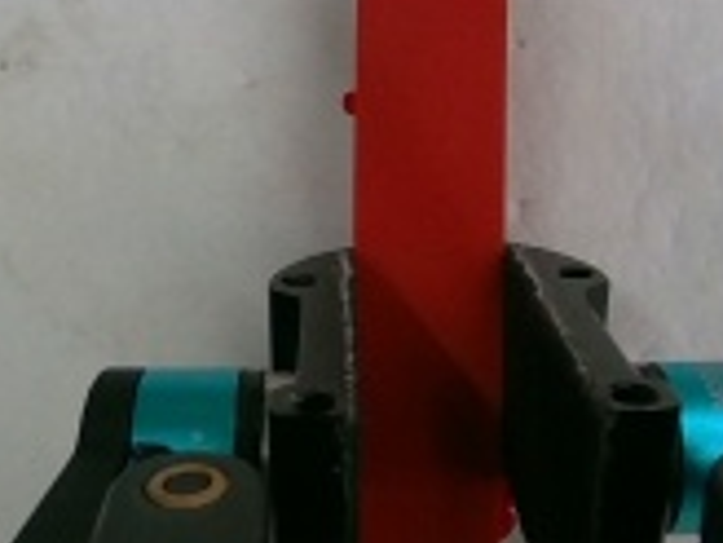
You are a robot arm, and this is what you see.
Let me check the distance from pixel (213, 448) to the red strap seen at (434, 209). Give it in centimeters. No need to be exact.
Best guess: 3 cm.
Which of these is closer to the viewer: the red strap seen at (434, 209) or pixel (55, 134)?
Going with the red strap seen at (434, 209).
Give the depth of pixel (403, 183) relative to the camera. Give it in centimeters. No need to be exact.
Pixel (403, 183) sits about 9 cm away.
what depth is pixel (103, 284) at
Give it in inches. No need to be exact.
It's roughly 5 in from the lens.
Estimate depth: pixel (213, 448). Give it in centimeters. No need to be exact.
8 cm.
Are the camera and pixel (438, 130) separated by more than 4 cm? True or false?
True.
